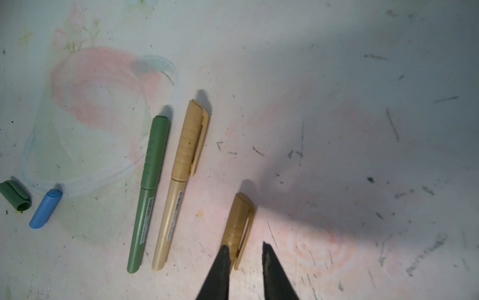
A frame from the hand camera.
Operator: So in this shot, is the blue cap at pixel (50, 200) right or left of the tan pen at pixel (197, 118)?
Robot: left
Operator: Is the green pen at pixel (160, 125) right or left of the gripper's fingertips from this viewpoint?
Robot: left
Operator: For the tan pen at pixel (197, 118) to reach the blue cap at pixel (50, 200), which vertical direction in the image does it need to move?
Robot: down
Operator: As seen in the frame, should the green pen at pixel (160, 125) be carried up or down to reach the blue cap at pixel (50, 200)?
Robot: down
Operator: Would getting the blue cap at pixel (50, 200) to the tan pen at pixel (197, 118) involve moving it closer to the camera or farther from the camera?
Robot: closer
